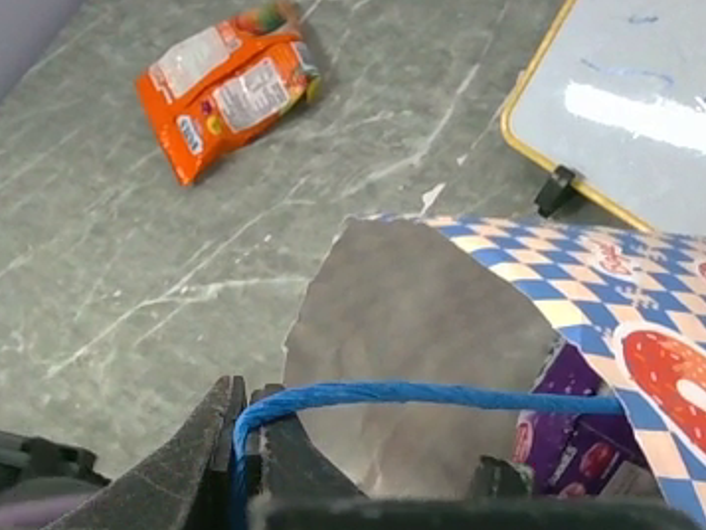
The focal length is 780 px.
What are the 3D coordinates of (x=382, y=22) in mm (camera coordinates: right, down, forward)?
(25, -212, 697)

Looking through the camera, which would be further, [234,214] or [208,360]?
[234,214]

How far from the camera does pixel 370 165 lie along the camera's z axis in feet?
2.08

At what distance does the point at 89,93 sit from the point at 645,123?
0.54m

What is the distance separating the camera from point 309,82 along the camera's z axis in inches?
26.11

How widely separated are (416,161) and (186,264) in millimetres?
207

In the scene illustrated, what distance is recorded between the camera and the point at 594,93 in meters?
0.53

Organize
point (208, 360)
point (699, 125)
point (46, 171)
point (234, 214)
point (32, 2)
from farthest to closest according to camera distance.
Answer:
point (32, 2), point (46, 171), point (234, 214), point (208, 360), point (699, 125)

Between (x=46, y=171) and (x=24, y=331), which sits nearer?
(x=24, y=331)

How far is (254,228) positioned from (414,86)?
17.7 centimetres

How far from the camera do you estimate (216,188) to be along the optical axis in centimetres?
67.4

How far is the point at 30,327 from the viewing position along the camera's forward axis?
2.213 feet

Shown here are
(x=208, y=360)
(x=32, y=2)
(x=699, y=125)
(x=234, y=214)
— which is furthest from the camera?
(x=32, y=2)

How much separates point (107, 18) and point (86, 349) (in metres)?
0.39

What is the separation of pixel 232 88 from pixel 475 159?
22.2cm

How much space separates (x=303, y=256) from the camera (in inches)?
24.28

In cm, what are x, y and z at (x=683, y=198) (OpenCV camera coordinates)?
(20.1, -4.0, 49.7)

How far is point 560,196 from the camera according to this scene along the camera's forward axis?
0.54 meters

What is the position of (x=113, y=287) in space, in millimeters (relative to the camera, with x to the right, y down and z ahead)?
(-209, 20, 663)

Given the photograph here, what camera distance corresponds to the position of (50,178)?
750 millimetres

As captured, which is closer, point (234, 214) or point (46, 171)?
point (234, 214)

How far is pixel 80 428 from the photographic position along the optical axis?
611 mm

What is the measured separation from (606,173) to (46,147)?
0.54m
